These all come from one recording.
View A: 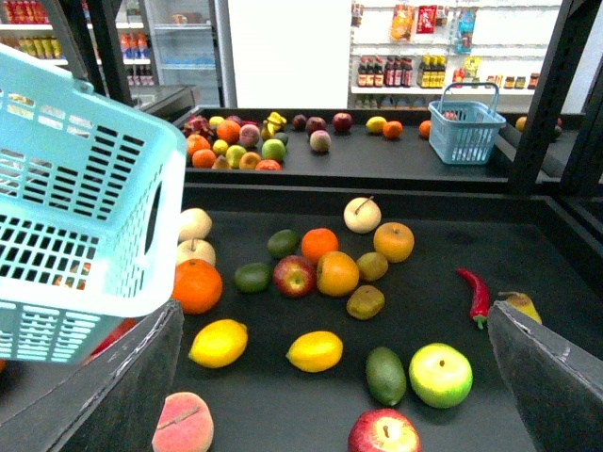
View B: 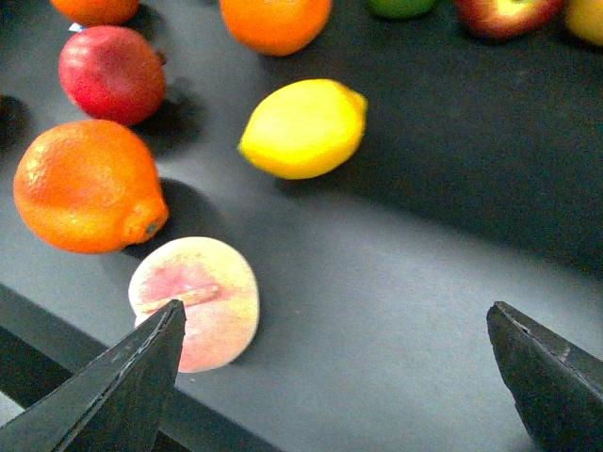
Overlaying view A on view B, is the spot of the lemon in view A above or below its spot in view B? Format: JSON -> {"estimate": "below"}
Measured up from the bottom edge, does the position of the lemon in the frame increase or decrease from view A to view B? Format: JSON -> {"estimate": "increase"}
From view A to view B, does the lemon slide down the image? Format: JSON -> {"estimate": "no"}
